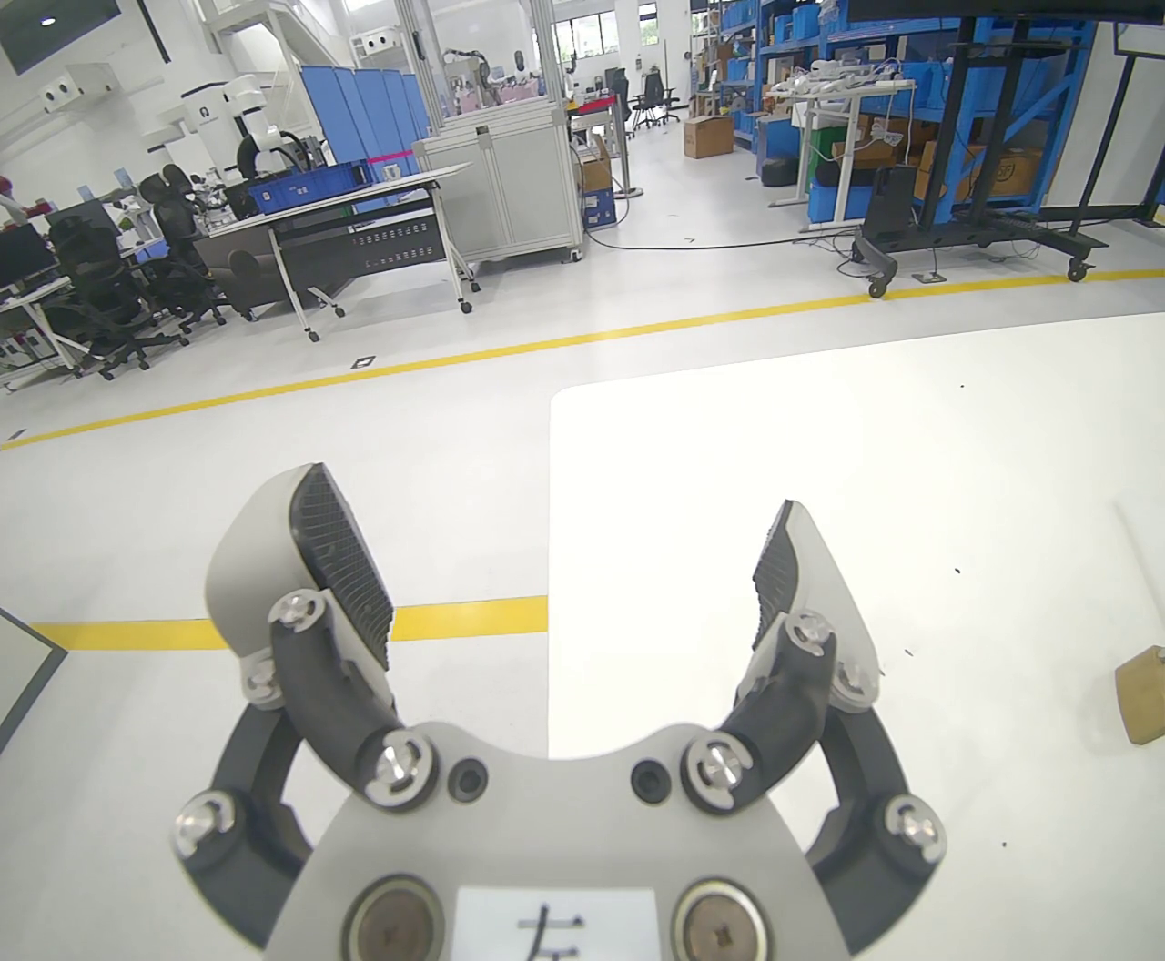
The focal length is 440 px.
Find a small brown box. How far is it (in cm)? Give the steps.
Pixel: (705, 135)
Opposite edges: (684, 138), (733, 135)
Span in pixels = sqrt((733 - 684)^2 + (138 - 135)^2) = 49 px
Physical span: about 54.0 cm
Depth = focal length * physical span / span in pixels = 440 * 54.0 / 49 = 484.9 cm
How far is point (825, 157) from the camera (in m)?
2.601
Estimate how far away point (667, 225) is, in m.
3.050
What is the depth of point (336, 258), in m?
2.532
